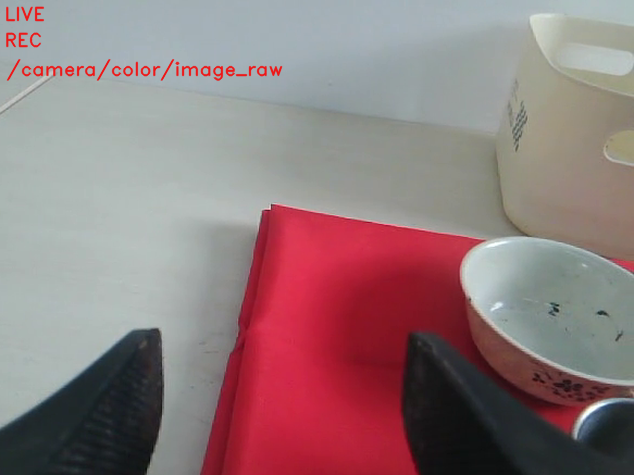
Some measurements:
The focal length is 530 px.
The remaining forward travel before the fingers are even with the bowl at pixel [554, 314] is 23.1 cm.
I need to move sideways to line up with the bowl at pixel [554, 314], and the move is 18.7 cm right.
